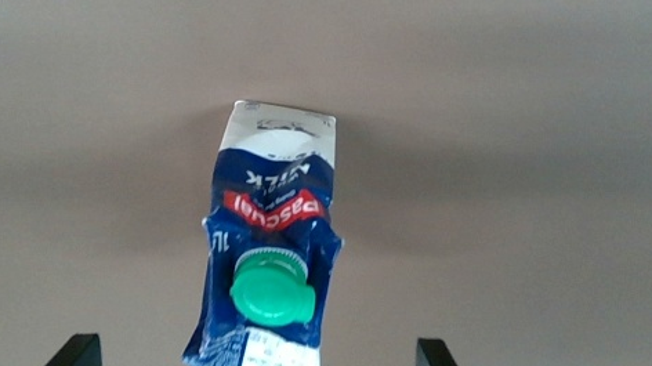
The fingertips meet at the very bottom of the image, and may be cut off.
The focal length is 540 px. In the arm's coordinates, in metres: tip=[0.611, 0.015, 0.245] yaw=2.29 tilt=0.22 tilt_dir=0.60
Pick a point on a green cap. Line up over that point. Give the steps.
Green cap: at (272, 293)
Where the gripper would land: (274, 258)
Offset right in the picture ≈ -0.001 m
Offset up in the picture ≈ -0.014 m
Picture right, in the arm's axes = (cos(yaw), sin(yaw)) = (cos(2.29), sin(2.29)) = (-0.659, 0.752)
Picture up, in the arm's axes = (-sin(yaw), cos(yaw)) = (-0.752, -0.659)
Move = offset right * picture right + offset up * picture up = -0.001 * (-0.659, 0.752) + (-0.014) * (-0.752, -0.659) = (0.011, 0.008) m
Goal = tip + move = (0.611, 0.015) + (0.011, 0.008) = (0.622, 0.023) m
Length of the move = sqrt(0.011^2 + 0.008^2) = 0.014 m
Already lined up (within 0.02 m)? 0.014 < 0.02, so yes
